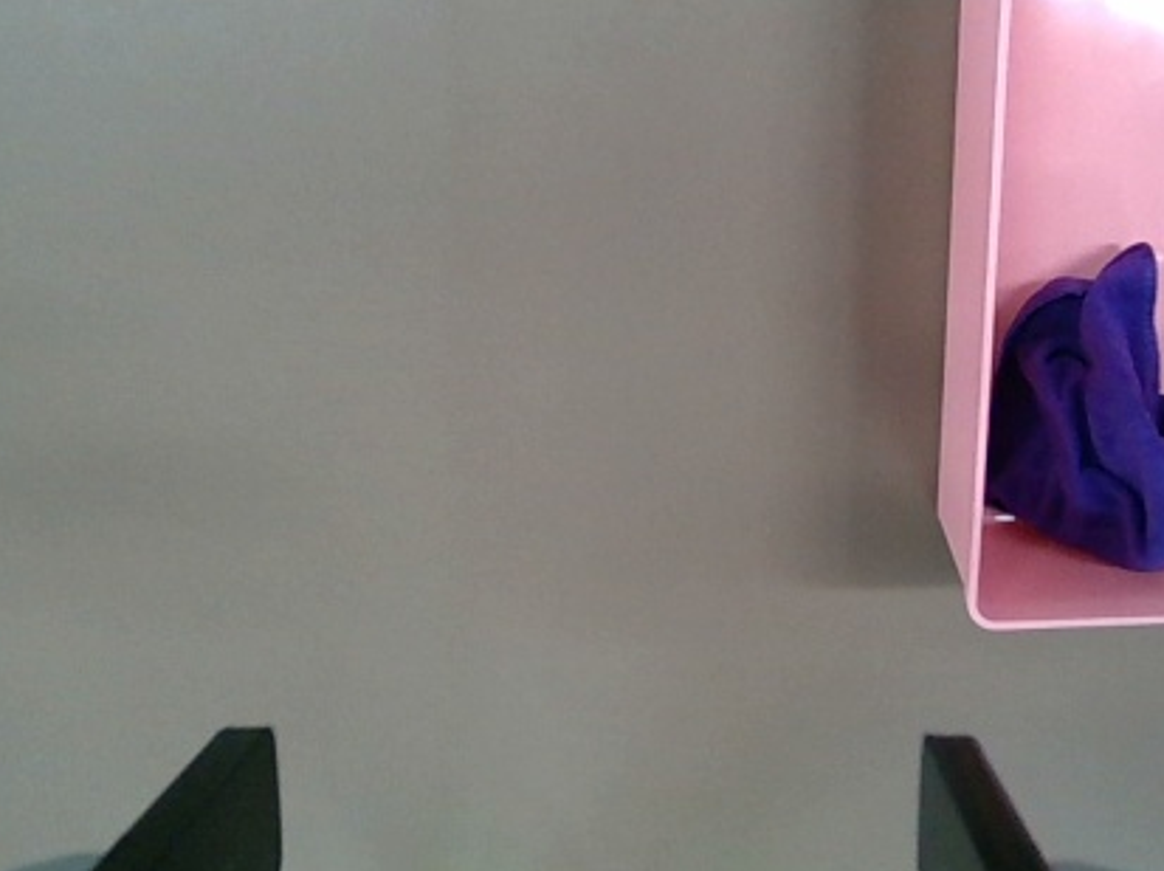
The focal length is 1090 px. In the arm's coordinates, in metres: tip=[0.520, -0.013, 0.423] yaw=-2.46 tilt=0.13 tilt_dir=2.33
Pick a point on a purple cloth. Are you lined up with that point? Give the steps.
Purple cloth: pixel (1111, 463)
Going straight down, the gripper lands at: (645, 282)
Offset right in the picture ≈ 0.224 m
Offset up in the picture ≈ -0.079 m
Picture right, in the arm's axes = (cos(yaw), sin(yaw)) = (cos(-2.46), sin(-2.46)) = (-0.777, -0.630)
Picture up, in the arm's axes = (-sin(yaw), cos(yaw)) = (0.630, -0.777)
Move = offset right · picture right + offset up · picture up = 0.224 · (-0.777, -0.630) + (-0.079) · (0.630, -0.777) = (-0.224, -0.080) m
New position = tip + move = (0.520, -0.013) + (-0.224, -0.080) = (0.296, -0.093) m
Length of the move = √((-0.224)² + (-0.080)²) = 0.238 m
Lined up (within 0.02 m)? 0.238 ≥ 0.02, so no
